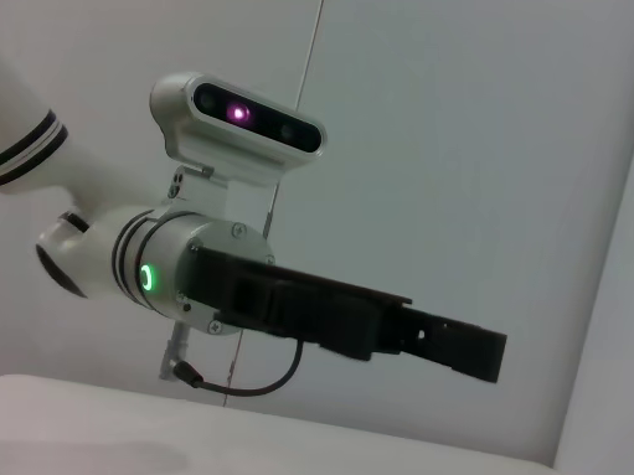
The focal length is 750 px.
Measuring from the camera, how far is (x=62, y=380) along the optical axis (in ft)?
2.452

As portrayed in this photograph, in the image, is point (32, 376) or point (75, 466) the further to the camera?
point (32, 376)

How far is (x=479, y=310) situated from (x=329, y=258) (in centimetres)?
18.0

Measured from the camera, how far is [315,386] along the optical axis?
2.617 feet

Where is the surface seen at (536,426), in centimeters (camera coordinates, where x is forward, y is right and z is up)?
(85.3, 25.0, -21.5)

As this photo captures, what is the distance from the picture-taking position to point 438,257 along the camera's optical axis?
79.8 cm

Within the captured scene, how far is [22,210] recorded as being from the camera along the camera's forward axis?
2.358 feet

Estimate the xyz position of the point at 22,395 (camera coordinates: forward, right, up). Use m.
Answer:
(0.667, -0.252, -0.135)

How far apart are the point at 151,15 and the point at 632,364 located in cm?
56.9

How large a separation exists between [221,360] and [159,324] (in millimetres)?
73

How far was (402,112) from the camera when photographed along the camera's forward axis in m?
0.765

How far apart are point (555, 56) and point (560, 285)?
252 mm

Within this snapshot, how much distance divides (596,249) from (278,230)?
0.358 metres

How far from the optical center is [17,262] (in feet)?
2.380

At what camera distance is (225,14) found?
2.355ft

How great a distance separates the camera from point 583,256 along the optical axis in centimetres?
83.2

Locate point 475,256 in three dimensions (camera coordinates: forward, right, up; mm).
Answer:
(807, 172, -20)

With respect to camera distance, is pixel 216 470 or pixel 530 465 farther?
pixel 530 465

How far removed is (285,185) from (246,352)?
0.177 metres

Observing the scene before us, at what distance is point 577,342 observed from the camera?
839mm
